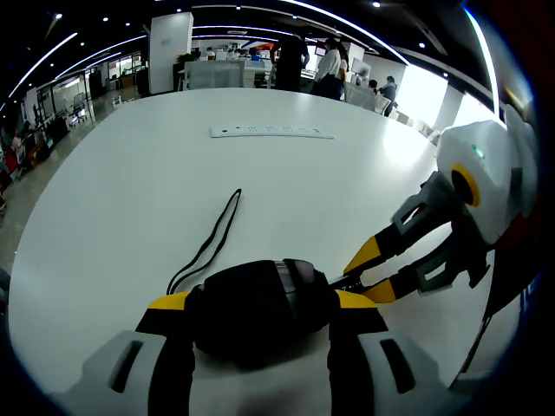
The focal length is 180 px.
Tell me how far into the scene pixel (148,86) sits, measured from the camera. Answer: About 274.2 cm.
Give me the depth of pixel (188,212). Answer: About 19.7 cm.
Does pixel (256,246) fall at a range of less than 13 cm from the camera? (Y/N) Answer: N.
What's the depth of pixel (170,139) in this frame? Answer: About 31.4 cm.
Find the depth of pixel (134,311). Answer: About 11.2 cm.
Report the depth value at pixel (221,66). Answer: About 102.2 cm.
